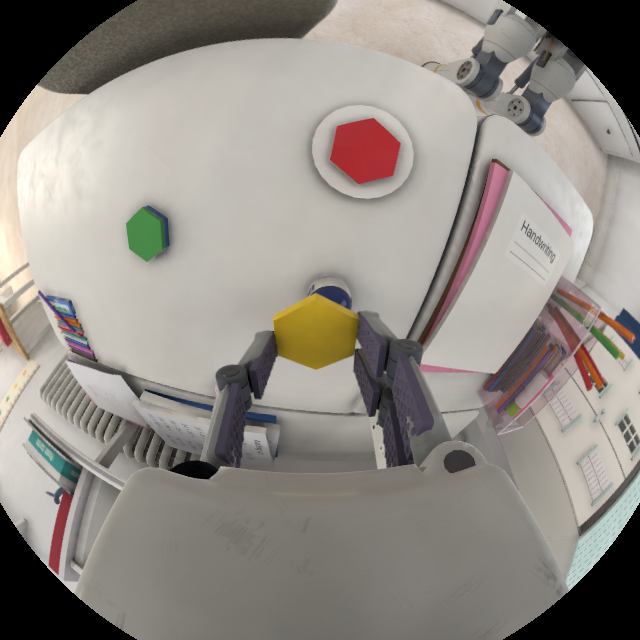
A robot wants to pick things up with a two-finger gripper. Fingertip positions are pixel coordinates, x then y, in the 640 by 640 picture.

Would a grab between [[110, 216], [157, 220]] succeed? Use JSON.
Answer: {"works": false, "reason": "finger_hits_object"}

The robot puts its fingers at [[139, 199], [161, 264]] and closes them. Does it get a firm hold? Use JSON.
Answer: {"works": true}

